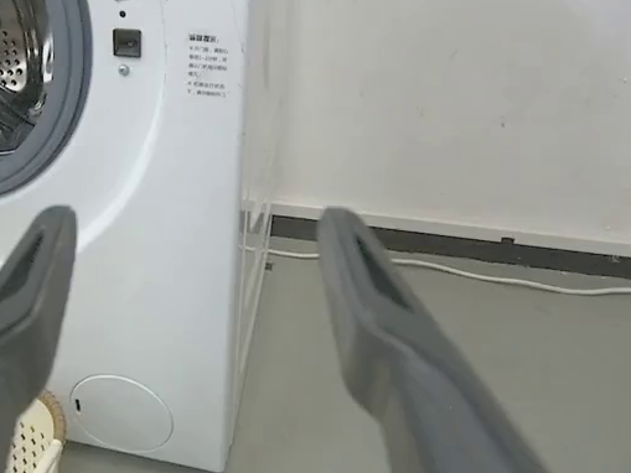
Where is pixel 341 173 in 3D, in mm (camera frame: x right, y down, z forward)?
(41, -108, 1062)

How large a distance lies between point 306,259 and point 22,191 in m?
0.624

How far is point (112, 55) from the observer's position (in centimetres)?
44.7

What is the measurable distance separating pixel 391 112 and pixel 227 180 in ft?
1.898

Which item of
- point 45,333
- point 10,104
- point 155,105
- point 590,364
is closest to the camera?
point 45,333

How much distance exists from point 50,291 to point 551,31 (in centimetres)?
97.2

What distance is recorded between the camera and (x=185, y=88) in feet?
1.442

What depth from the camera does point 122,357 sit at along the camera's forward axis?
0.582 metres

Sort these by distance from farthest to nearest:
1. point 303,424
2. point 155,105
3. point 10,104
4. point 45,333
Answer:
1. point 10,104
2. point 303,424
3. point 155,105
4. point 45,333

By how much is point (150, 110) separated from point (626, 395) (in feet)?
2.437

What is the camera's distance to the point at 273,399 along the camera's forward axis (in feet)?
2.634

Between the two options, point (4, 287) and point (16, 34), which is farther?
point (16, 34)

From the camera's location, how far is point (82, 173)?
50.0 centimetres

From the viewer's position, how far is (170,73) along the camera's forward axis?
43.4cm

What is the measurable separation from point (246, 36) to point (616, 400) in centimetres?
72.1

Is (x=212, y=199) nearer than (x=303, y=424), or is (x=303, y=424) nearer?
(x=212, y=199)

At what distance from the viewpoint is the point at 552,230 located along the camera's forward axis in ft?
3.612

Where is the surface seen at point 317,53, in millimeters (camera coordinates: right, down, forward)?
(4, -287, 959)

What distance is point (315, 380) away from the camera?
84.6 centimetres

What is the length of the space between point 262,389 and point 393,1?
585mm

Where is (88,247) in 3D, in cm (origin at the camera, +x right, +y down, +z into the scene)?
(-19.9, 1.0, 51.5)

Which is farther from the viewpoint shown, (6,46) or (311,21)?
(311,21)

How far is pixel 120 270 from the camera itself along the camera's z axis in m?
0.529
